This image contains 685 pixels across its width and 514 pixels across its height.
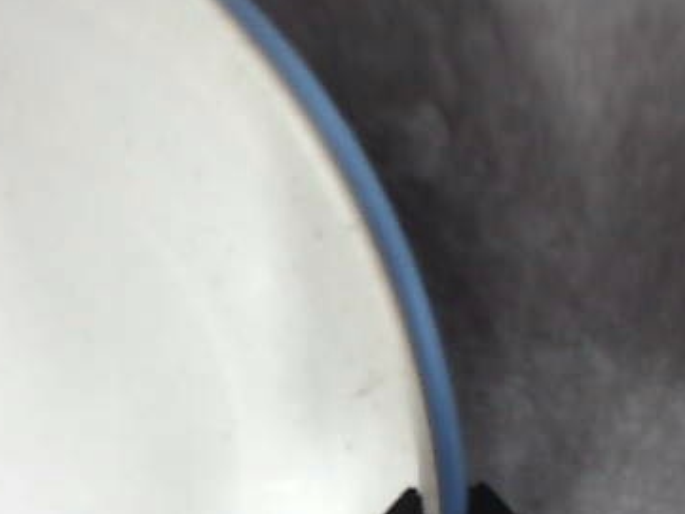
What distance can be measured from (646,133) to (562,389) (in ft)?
0.154

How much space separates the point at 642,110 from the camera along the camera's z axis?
0.144 m

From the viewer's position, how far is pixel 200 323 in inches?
6.31

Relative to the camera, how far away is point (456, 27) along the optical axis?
0.507ft

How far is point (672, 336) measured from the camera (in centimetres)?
14.2

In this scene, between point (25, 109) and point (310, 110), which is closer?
point (310, 110)

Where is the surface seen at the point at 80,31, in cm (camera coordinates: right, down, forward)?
(-4.4, -3.8, 15.5)

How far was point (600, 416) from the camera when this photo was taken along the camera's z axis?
14.6cm

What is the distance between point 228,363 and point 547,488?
0.062 metres

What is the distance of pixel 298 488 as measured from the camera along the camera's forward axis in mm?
153

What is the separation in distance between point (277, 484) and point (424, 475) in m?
0.046

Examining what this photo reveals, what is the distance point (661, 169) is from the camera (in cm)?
14.3

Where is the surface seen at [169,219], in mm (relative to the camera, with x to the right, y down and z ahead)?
(-30, -7, 158)

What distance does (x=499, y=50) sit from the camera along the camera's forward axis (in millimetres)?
152

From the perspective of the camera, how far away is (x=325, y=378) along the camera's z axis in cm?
14.8

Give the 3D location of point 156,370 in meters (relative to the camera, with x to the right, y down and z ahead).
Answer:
(-0.035, 0.022, 0.166)

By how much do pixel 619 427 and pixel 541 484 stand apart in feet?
0.058

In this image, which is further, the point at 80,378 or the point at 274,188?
the point at 80,378

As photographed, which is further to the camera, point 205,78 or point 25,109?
point 25,109

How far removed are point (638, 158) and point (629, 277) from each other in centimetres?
2.1

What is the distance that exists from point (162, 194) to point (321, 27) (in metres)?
0.043
